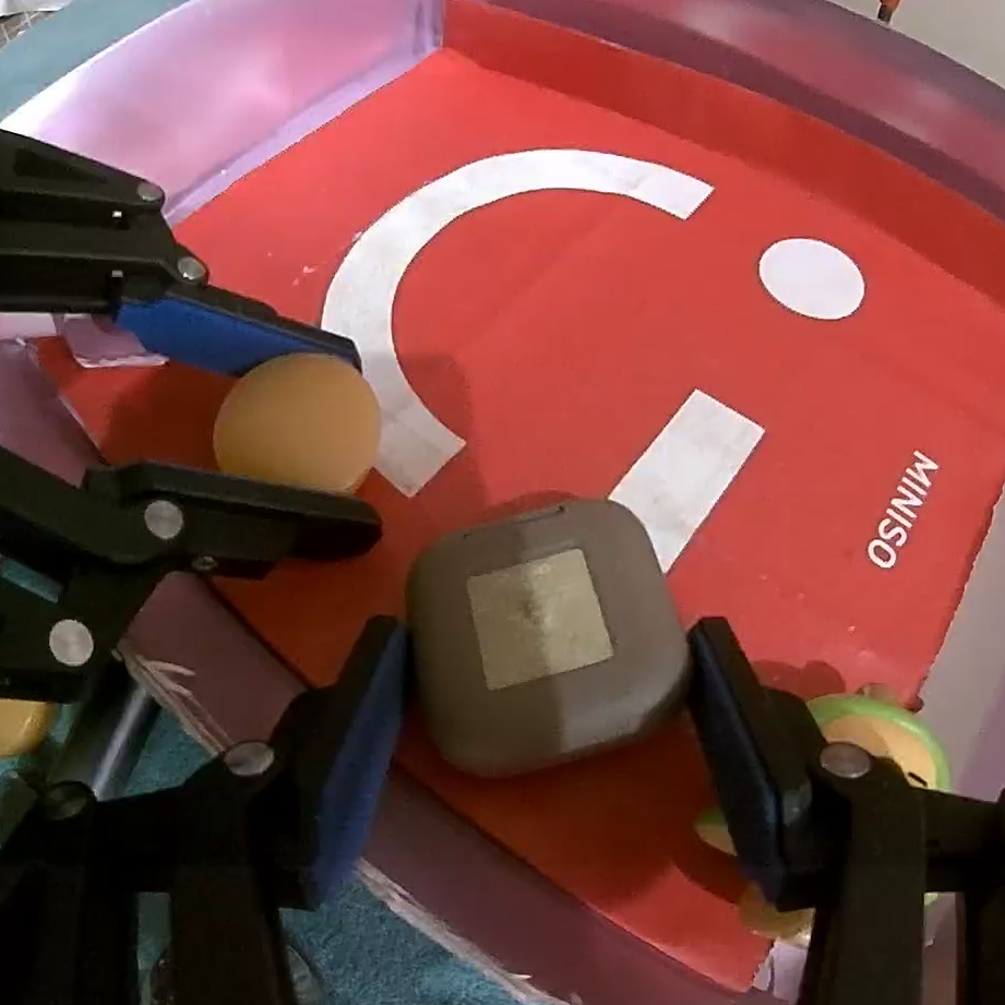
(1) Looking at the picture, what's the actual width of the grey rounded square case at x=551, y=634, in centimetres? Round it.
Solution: 5 cm
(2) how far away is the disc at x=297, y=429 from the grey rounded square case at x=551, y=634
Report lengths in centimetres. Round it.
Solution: 7 cm
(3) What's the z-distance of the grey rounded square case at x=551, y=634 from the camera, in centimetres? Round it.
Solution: 11 cm
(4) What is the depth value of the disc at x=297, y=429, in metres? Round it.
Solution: 0.14 m
